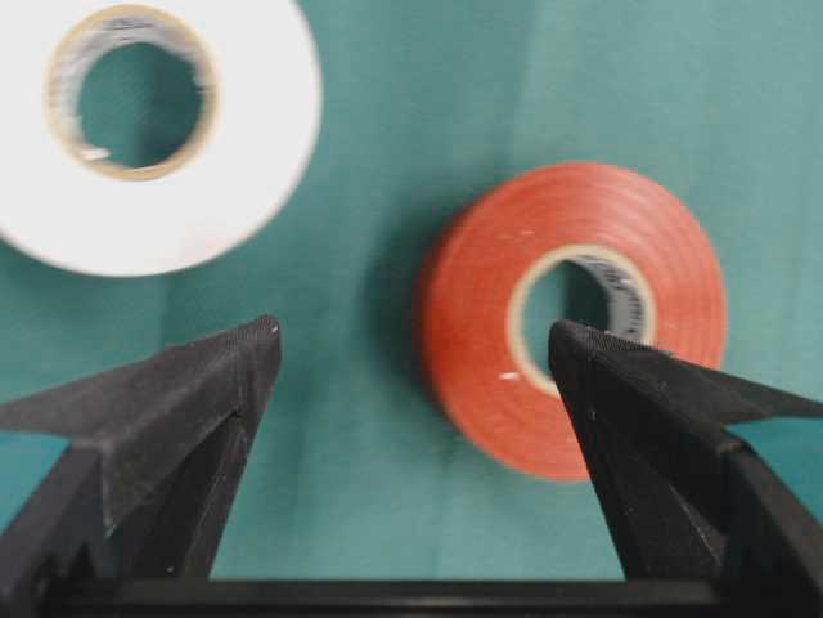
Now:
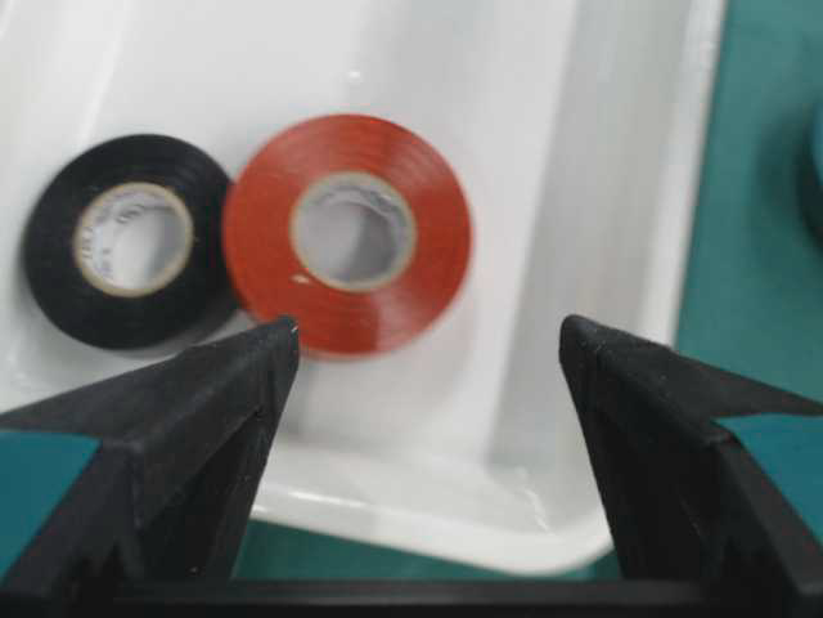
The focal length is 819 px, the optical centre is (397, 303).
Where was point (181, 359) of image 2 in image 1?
on the gripper
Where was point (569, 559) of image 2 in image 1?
out of view
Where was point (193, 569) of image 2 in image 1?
on the gripper
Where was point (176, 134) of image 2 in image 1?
out of view
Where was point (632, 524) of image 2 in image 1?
on the gripper
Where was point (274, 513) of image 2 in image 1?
out of view
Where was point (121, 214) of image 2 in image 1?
out of view
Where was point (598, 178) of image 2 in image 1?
out of view
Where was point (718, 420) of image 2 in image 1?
on the gripper
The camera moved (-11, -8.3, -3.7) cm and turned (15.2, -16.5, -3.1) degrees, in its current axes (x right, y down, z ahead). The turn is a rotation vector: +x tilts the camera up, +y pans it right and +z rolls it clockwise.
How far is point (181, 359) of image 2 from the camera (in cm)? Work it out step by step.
Same point in image 1: it moves with the camera, so can't triangulate
Depth by eye ≈ 12.9 cm
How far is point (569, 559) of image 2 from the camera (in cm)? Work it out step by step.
Same point in image 1: out of view, so can't triangulate
Depth by eye ≈ 20.5 cm
